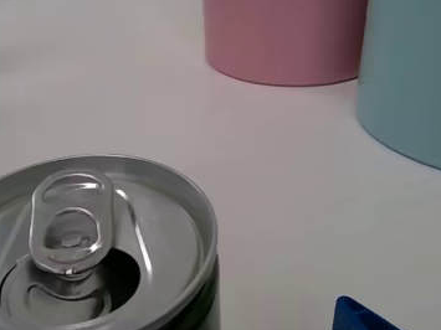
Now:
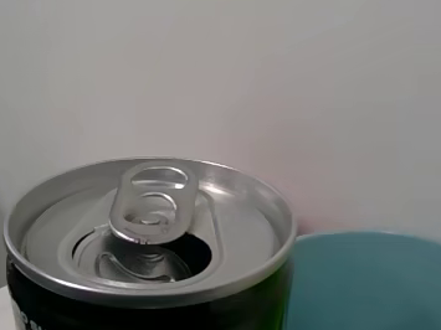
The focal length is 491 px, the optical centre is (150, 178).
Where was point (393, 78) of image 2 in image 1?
out of view
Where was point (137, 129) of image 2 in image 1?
out of view
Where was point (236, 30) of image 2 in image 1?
out of view
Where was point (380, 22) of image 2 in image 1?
out of view
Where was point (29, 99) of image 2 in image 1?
out of view
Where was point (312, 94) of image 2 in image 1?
out of view
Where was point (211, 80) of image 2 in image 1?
out of view
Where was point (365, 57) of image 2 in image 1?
out of view
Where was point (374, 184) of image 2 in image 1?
out of view
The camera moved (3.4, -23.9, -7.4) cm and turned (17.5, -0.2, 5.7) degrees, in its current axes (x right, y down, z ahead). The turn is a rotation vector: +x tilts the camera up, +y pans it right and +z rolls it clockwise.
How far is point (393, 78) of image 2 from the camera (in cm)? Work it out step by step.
Match in image 1: out of view, so can't triangulate
Depth ≈ 36.0 cm
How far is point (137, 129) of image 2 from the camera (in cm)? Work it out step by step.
Match in image 1: out of view, so can't triangulate
Depth ≈ 69.2 cm
